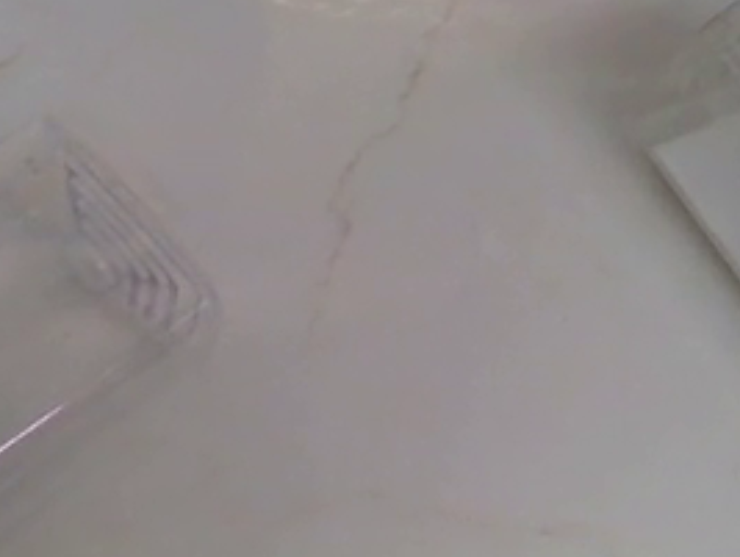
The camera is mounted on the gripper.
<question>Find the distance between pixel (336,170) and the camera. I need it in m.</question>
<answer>0.319 metres</answer>
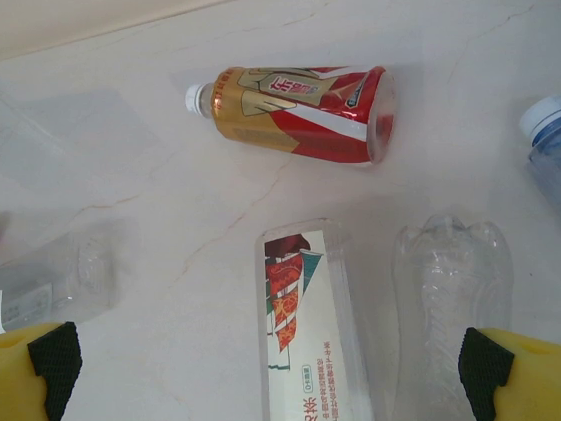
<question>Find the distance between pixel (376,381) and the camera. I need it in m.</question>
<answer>0.244 metres</answer>
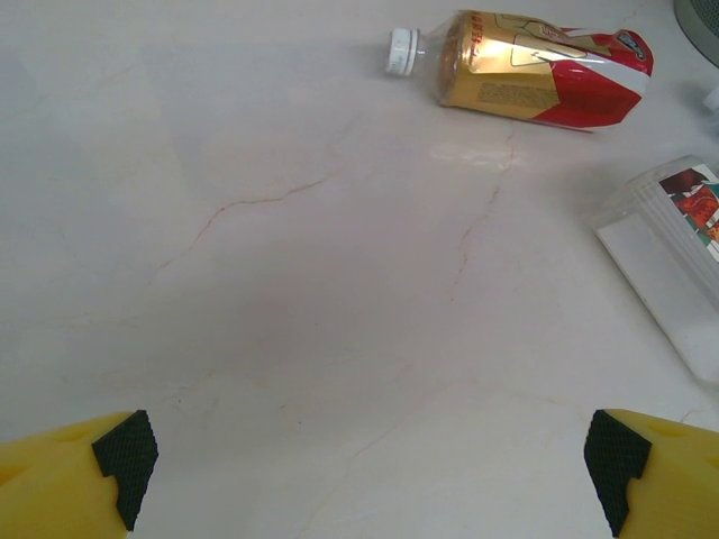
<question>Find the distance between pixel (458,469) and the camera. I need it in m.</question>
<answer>0.227 metres</answer>
